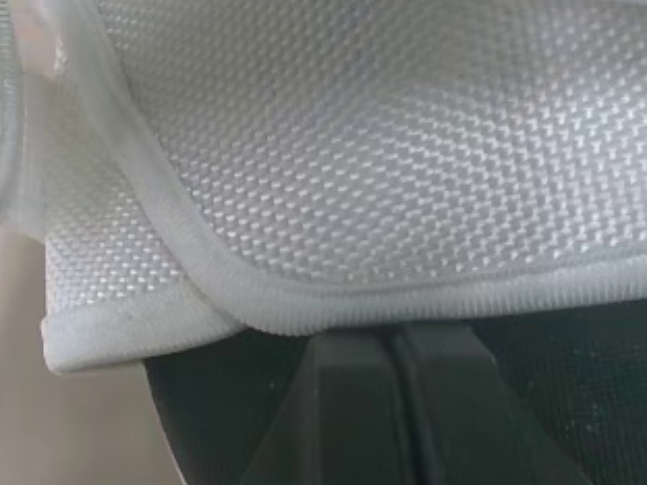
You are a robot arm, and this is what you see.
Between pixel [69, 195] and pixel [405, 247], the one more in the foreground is pixel [405, 247].
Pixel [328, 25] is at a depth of 9.6 cm.
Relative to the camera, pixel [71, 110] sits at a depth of 11.2 cm.
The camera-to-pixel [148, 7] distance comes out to 10.7 cm.
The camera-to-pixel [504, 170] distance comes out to 8.6 cm.
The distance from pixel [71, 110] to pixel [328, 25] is 3.9 cm.
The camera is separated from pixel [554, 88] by 8.7 cm.
